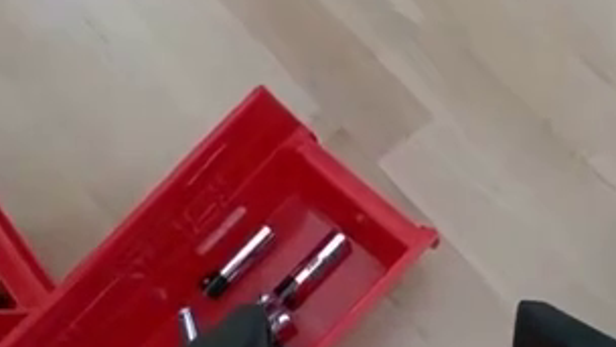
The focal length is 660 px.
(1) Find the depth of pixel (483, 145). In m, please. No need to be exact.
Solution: Looks like 0.39 m.
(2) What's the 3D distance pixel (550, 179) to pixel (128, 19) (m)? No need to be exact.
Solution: Best guess: 0.29 m.
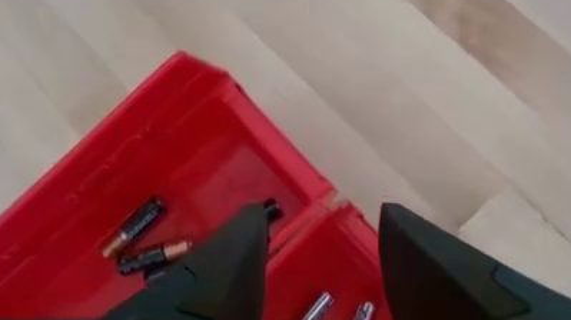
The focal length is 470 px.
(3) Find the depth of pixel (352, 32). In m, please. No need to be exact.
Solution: Looks like 0.33 m.
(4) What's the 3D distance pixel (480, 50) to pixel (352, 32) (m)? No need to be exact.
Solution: Best guess: 0.09 m.
